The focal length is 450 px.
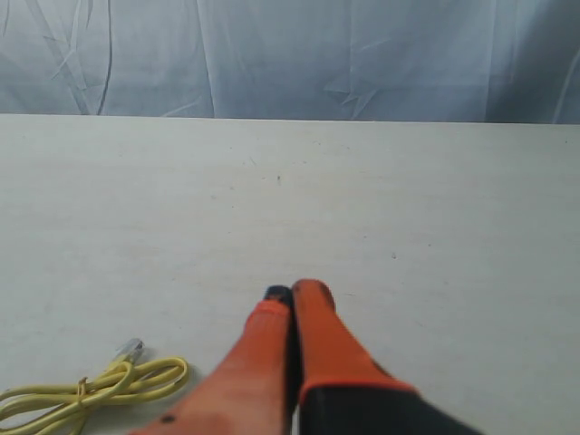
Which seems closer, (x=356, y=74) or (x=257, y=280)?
(x=257, y=280)

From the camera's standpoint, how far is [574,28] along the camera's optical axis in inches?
25.12

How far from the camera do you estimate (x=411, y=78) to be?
0.725m

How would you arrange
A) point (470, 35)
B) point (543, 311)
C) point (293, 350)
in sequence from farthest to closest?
point (470, 35)
point (543, 311)
point (293, 350)

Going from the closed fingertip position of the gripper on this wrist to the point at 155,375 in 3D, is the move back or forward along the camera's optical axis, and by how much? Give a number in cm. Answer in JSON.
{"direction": "forward", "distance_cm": 17.8}

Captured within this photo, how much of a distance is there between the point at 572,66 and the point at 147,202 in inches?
24.98

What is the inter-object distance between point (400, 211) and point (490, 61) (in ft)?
1.203

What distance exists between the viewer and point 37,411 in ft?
0.940

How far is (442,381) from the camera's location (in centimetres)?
30.3

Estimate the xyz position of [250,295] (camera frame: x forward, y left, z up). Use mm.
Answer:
(371, 32, -81)

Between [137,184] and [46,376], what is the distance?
25.5 centimetres

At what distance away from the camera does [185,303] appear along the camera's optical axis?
14.46 inches

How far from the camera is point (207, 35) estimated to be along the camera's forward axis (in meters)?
0.746

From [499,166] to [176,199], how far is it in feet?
1.257

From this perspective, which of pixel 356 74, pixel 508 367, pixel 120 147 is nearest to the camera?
pixel 508 367

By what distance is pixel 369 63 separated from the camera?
72.5cm

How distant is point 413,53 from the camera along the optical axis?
2.306ft

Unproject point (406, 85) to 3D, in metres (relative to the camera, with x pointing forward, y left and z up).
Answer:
(0.733, -0.192, 0.184)

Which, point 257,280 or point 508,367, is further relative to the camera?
point 257,280

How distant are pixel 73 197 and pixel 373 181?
34.2 cm

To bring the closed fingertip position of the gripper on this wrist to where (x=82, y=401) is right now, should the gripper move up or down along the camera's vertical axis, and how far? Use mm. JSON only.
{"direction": "down", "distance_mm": 87}

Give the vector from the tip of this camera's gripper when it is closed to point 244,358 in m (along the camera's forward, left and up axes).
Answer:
(-0.039, 0.010, 0.005)

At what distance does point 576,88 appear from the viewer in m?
0.686

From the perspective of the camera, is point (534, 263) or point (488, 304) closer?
point (488, 304)

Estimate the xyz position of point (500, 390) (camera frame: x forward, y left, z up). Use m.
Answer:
(0.297, -0.139, -0.126)

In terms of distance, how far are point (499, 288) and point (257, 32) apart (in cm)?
54.4

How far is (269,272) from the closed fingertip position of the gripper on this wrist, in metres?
0.277
